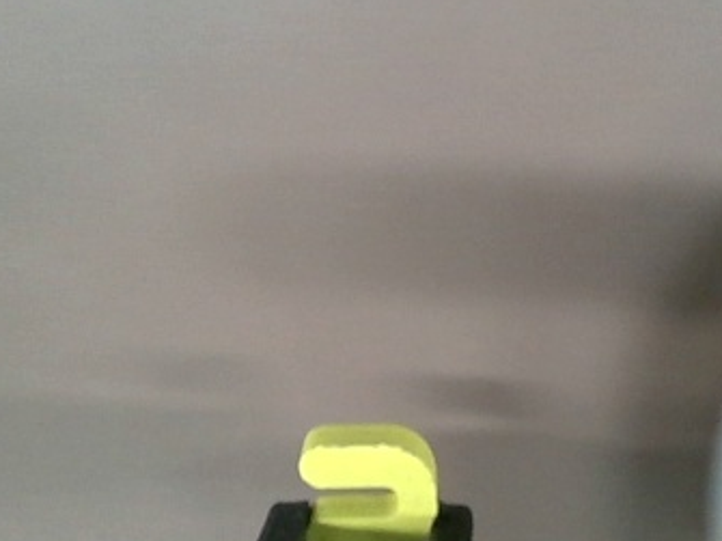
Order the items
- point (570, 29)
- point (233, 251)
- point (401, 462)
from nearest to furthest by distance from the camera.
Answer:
point (401, 462)
point (570, 29)
point (233, 251)

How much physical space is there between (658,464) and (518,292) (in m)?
0.062

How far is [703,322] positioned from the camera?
8.01 inches

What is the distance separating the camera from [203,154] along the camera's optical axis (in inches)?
7.91

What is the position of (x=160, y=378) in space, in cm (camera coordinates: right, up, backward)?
(-5.1, -2.7, -21.8)

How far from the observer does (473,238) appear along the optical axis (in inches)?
7.96

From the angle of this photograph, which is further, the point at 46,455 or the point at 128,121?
the point at 46,455

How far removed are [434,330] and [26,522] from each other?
123 millimetres

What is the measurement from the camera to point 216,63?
0.639 feet

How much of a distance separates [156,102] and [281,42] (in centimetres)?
3.3

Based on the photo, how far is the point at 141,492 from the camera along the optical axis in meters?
0.228

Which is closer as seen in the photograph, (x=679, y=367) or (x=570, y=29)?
(x=570, y=29)

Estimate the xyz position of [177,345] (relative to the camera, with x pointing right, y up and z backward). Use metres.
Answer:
(-0.046, -0.019, -0.216)

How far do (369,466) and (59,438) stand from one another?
0.370 feet

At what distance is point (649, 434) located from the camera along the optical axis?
0.213m

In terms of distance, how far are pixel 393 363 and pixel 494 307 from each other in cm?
2.9

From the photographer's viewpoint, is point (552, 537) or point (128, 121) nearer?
point (128, 121)

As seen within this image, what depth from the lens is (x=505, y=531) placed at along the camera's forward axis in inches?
8.85

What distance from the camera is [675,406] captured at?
0.691 feet

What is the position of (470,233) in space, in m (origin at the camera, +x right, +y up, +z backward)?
(0.027, 0.009, -0.202)

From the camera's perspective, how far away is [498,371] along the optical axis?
212mm

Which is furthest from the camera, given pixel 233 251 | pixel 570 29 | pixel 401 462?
pixel 233 251

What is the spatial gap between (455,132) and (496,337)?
5.3cm
